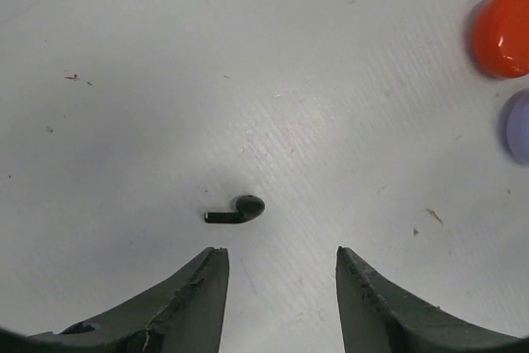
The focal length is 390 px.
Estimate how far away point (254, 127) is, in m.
0.209
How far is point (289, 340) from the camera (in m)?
0.231
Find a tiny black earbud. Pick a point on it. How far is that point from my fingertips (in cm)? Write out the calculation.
Where the fingertips would meet: pixel (280, 255), depth ≈ 14.9 cm
Tiny black earbud: pixel (250, 207), depth ≈ 20.8 cm
Forward = object depth - fingertip depth = 20.8 - 14.9 = 5.9 cm
Right of the fingertips ≈ -1.6 cm
Down from the fingertips ≈ -1.9 cm
Total distance = √(forward² + right² + down²) = √(5.9² + (-1.6)² + (-1.9)²) = 6.4 cm
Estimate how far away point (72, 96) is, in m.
0.187
